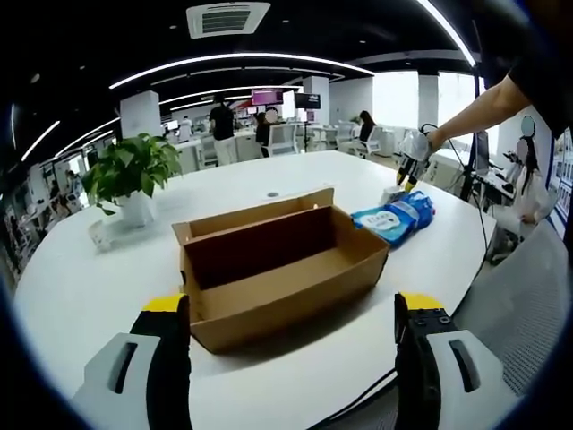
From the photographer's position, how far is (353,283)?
24.1 centimetres

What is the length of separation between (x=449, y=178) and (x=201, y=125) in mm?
6629

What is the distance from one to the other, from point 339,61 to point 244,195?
18.948 ft

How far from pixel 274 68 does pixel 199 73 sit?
224.6cm

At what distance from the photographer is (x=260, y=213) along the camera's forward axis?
18.54 inches

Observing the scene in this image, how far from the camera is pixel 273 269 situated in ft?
1.116

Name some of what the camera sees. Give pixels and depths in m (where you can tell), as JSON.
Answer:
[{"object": "round white table", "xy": [81, 296]}, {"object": "shoe box", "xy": [277, 273], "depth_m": 0.330}, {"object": "potted plant", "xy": [134, 178], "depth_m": 0.382}]

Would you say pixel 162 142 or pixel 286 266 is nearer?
pixel 286 266

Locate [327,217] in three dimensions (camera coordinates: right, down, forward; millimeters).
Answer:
(67, 7, 370)

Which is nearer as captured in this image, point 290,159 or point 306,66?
point 290,159

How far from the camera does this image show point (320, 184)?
709 millimetres

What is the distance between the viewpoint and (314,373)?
173 mm

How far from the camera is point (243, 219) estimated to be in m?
0.454

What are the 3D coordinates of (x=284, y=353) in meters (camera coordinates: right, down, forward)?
(-0.012, 0.185, 0.200)

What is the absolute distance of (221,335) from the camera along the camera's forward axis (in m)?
0.175

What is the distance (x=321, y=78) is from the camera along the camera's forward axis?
5672mm

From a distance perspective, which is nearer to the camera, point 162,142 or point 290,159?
point 162,142

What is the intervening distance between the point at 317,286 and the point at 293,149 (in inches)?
115.93
